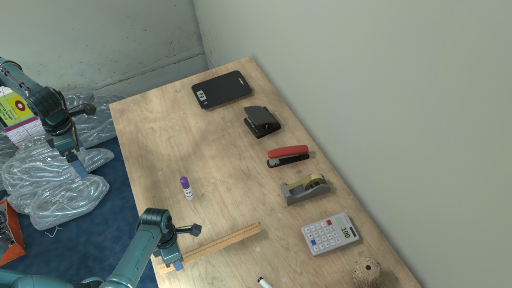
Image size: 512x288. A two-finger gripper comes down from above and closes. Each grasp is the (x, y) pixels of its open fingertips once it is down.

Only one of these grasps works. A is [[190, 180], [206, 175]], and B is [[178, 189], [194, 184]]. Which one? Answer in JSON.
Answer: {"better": "B", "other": "misses"}

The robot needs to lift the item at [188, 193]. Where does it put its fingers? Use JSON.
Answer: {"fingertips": [[179, 192], [192, 179]]}

